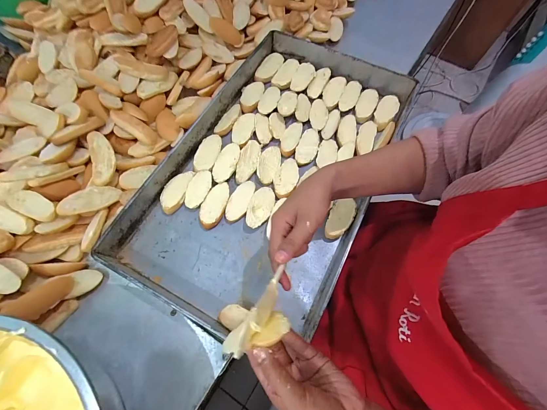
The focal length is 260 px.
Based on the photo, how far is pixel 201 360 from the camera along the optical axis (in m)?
0.410

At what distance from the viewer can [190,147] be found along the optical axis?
0.530m

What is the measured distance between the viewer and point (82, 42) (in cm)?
59.4

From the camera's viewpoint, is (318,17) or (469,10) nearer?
(318,17)

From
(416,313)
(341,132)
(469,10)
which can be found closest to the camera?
(416,313)

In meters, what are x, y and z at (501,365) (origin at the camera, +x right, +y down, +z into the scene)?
(0.172, 0.121, 0.197)

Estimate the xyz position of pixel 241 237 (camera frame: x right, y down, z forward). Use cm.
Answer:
(-5.9, 6.1, 48.8)

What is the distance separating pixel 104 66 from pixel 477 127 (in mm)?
699

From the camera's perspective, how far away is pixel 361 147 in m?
0.550

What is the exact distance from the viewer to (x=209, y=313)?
436 mm

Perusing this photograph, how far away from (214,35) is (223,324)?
2.209 feet

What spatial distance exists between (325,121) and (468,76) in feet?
4.902

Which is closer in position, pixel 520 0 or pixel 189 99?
pixel 189 99

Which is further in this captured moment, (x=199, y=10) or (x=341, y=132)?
(x=199, y=10)

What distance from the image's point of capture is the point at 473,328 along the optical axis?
0.729ft

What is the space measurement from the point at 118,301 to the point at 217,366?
0.649ft

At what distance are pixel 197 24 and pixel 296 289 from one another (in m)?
0.682

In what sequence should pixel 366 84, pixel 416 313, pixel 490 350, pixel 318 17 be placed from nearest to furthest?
pixel 490 350
pixel 416 313
pixel 366 84
pixel 318 17

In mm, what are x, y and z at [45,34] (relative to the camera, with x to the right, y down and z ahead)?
(-548, -409, 627)

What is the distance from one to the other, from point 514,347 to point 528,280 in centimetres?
5.3

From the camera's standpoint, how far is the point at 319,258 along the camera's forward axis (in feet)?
1.553

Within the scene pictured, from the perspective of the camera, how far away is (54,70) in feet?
1.887

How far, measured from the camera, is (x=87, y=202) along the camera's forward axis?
1.527ft
